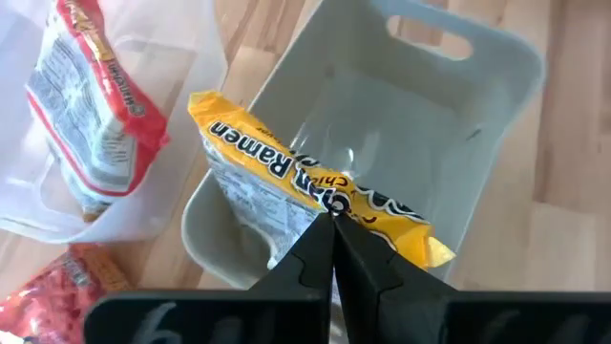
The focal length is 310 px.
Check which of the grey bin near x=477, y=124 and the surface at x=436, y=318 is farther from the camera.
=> The grey bin near x=477, y=124.
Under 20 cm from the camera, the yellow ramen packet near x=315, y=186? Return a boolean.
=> True
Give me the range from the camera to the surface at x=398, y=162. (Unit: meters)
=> Roughly 0.242 m.
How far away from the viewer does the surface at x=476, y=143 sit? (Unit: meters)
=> Roughly 0.243 m.
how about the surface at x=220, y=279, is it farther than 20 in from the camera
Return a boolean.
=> False
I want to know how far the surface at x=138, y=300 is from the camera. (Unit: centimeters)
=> Roughly 3.5 cm.
